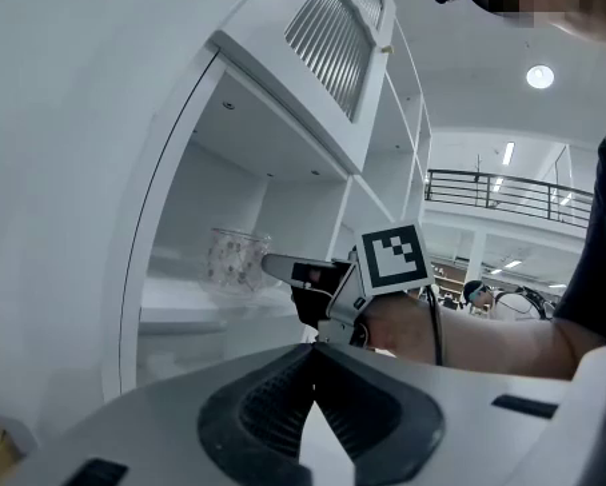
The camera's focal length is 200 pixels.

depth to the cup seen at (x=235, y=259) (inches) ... 9.7
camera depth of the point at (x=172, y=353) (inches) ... 14.6
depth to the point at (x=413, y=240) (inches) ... 6.8
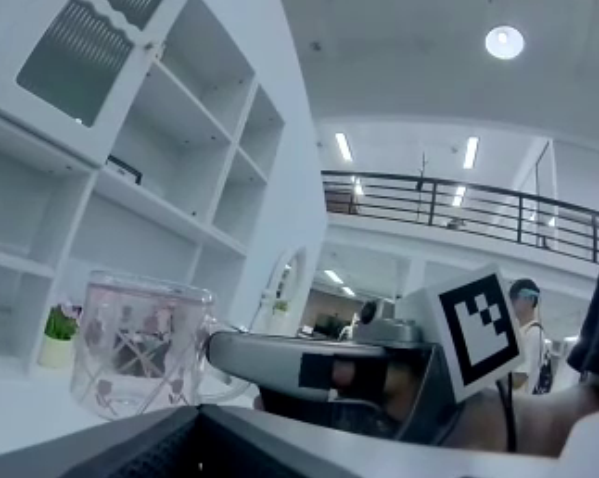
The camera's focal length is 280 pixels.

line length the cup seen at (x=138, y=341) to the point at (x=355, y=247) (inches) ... 162.7
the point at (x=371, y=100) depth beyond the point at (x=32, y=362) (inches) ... 181.2
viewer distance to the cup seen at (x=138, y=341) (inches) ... 4.9
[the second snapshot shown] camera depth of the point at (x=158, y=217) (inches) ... 32.7
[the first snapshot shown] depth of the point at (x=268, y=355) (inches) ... 3.6
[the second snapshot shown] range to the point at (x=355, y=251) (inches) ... 169.2
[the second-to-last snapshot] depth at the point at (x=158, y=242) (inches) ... 13.0
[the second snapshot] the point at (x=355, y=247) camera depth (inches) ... 164.0
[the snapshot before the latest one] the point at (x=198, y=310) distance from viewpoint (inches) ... 7.4
